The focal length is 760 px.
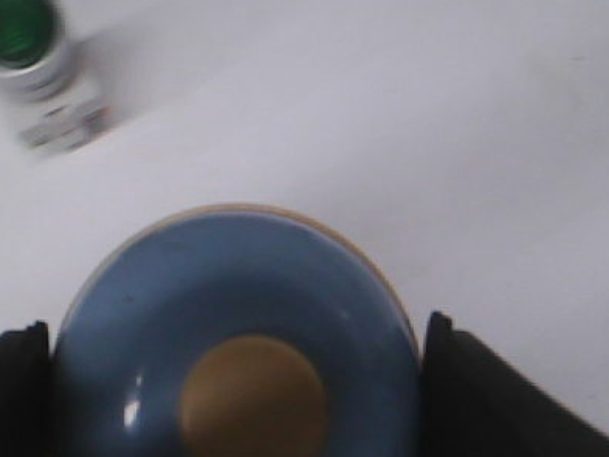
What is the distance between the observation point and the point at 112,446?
9.9 centimetres

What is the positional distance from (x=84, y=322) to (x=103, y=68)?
20.2 centimetres

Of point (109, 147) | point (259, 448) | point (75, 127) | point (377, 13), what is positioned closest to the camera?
point (259, 448)

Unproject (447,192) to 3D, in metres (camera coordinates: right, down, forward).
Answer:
(0.055, -0.014, 0.302)

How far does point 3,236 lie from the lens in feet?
0.89

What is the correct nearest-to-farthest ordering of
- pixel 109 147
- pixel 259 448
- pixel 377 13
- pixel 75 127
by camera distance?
1. pixel 259 448
2. pixel 75 127
3. pixel 109 147
4. pixel 377 13

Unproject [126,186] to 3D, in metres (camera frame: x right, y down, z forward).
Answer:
(-0.067, -0.016, 0.281)

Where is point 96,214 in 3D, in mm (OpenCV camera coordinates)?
(-77, -5, 277)

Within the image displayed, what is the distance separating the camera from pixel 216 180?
287mm

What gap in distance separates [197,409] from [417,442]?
0.03 meters

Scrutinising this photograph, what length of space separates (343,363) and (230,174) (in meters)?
0.19

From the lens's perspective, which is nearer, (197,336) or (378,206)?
(197,336)

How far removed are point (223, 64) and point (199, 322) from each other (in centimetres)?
21.1

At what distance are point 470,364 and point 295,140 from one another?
202mm

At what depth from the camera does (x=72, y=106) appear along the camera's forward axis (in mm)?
230

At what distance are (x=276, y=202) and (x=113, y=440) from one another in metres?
0.20

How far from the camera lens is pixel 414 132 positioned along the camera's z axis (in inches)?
11.96

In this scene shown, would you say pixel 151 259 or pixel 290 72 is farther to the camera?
pixel 290 72

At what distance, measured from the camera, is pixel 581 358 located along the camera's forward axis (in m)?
0.30

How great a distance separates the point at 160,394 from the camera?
9.8 cm

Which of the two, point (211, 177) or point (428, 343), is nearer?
point (428, 343)

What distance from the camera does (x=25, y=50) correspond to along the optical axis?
0.20 m

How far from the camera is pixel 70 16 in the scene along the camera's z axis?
0.29 meters
